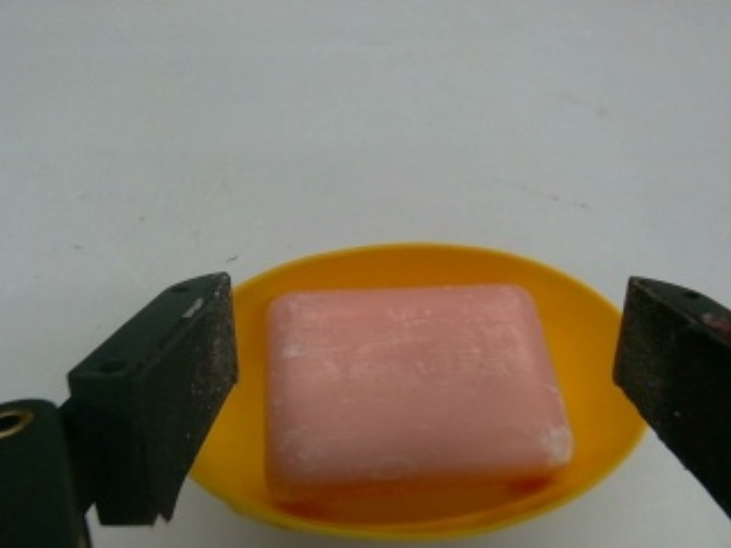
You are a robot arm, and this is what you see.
<question>Give me the depth of point 343,391.</question>
<answer>about 12.1cm</answer>
<question>how far is point 302,416 from point 343,391 in real life</question>
<answer>about 1.1cm</answer>
<question>How much extra distance from the camera does point 499,300 have compared with point 700,377?</question>
<answer>about 6.2cm</answer>
